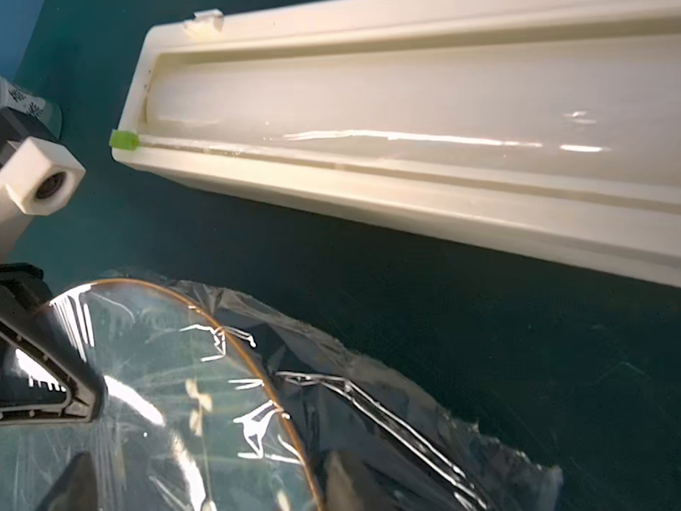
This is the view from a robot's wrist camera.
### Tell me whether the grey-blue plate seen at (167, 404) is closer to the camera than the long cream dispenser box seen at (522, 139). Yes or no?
yes

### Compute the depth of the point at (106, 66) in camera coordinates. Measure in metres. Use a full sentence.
The point at (106, 66) lies at roughly 0.471 metres from the camera.

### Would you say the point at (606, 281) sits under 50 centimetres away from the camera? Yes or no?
yes

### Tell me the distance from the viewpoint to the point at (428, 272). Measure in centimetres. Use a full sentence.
From the lens, the point at (428, 272) is about 27.8 centimetres away.

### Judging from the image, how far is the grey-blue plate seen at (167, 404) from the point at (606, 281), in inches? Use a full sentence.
The distance from the grey-blue plate seen at (167, 404) to the point at (606, 281) is 7.4 inches.

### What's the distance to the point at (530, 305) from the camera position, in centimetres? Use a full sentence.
The point at (530, 305) lies at roughly 25.6 centimetres from the camera.

